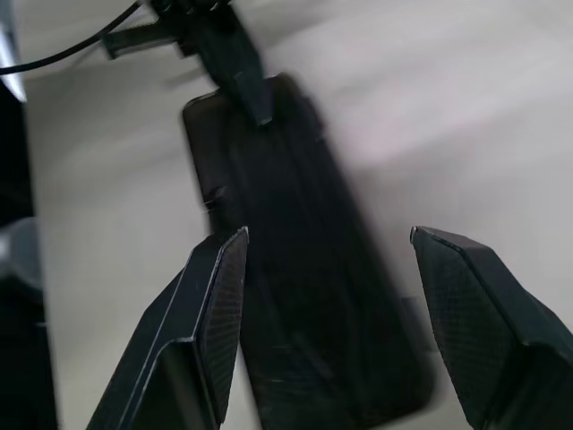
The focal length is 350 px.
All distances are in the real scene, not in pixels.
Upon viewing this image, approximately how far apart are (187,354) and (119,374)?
0.011 meters

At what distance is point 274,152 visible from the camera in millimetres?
191

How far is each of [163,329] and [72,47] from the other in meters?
0.321

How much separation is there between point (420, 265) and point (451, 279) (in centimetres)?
2.1

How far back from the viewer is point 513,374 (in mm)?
60

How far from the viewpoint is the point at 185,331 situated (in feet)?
0.195

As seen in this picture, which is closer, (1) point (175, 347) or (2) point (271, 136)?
(1) point (175, 347)

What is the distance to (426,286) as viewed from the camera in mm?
94

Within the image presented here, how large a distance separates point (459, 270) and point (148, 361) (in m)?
0.063

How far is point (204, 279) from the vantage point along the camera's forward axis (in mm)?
69

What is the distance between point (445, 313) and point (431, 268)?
13mm

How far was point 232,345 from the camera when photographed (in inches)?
2.99

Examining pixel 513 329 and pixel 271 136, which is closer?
pixel 513 329

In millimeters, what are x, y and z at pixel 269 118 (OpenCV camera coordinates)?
(-6, -53, 194)

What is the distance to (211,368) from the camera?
0.213ft

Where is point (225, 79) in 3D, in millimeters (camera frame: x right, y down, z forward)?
(-30, -72, 188)

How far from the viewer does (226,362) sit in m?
0.073

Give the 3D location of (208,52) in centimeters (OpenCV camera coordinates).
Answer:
(-3.9, -8.7, 18.7)

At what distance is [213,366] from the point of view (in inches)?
2.58
